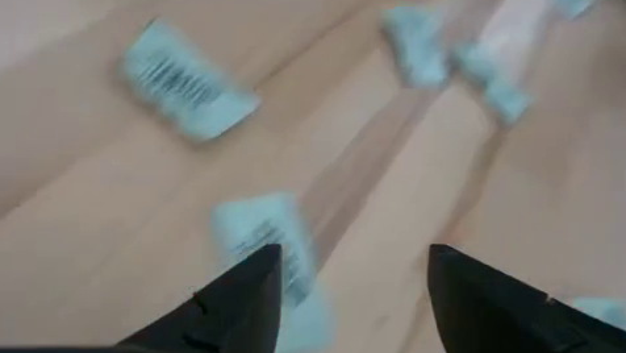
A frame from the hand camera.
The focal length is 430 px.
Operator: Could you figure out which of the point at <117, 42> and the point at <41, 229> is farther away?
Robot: The point at <117, 42>
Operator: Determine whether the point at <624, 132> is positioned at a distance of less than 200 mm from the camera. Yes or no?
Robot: No
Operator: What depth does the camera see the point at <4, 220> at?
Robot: 136 mm
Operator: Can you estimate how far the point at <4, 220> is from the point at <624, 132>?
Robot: 383 mm
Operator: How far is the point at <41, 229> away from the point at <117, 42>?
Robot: 87 mm
